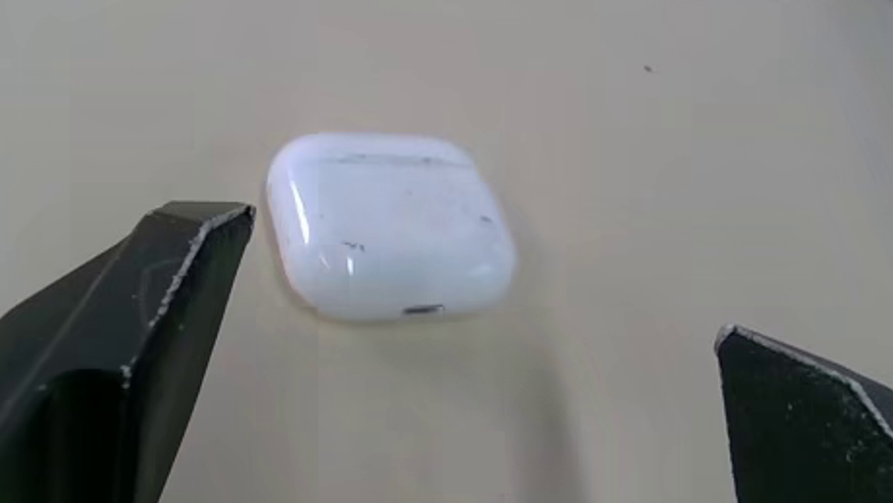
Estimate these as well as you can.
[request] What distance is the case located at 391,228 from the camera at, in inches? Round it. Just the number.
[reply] 6
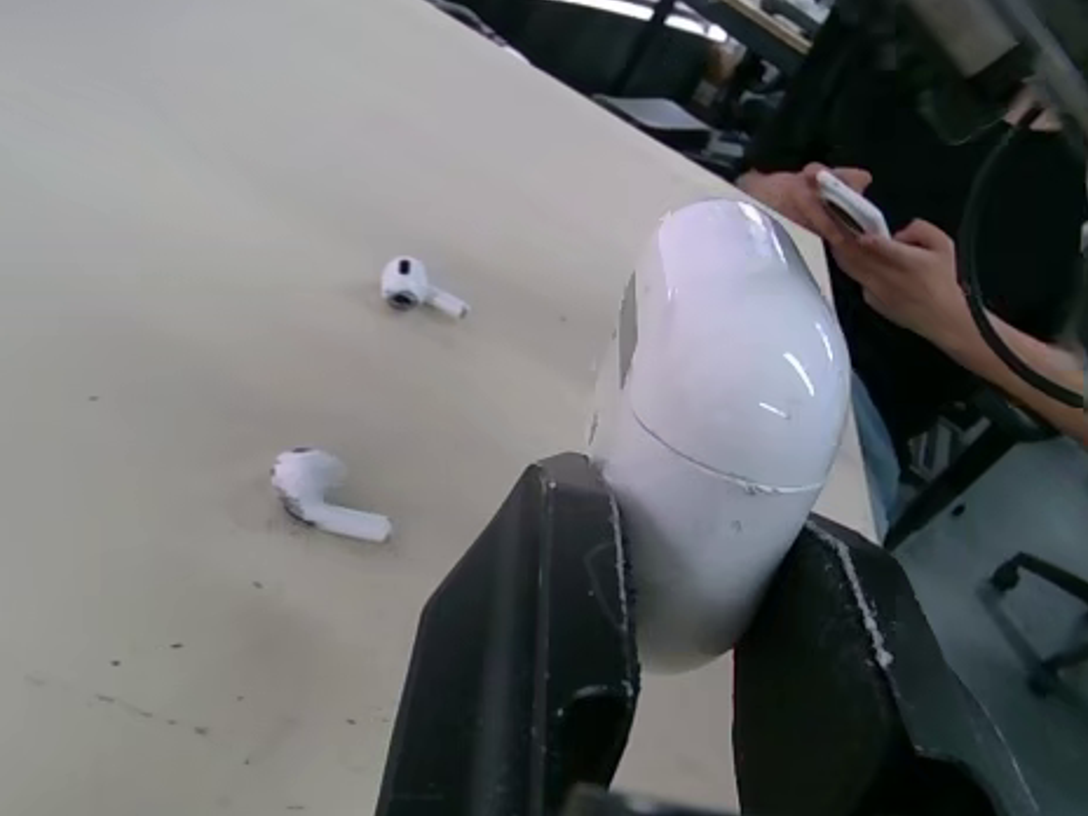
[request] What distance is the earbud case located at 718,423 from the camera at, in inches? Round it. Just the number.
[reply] 3
